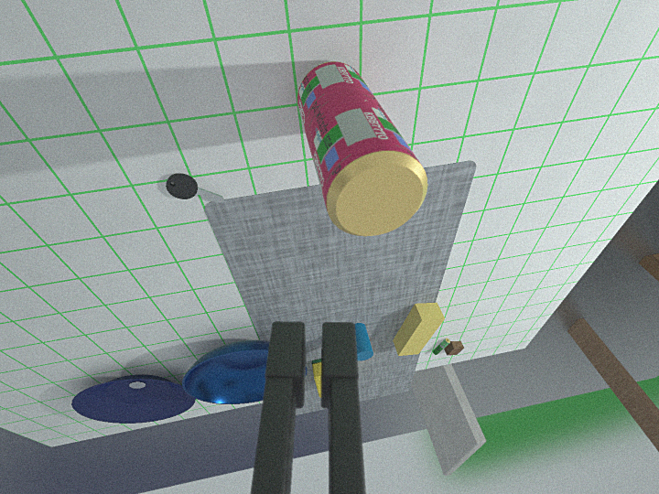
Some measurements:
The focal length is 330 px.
Looking through the camera, the block at [417, 328] is about 50 centimeters away.
The left/right displacement of the cylinder at [362, 342] relative to the tool tip is 6 centimeters right.
With the gripper as reference, the can at [358, 153] sits to the right.
The spot at [487, 165] lies roughly 30 centimeters from the fingertips.
The forward distance from the fingertips along the gripper's axis to the cylinder at [362, 342] is 20 centimeters.
With respect to the fingers, the key is located on the left.
For the fingers to line up with the block at [417, 328], the hand should shift 14 centimeters right.
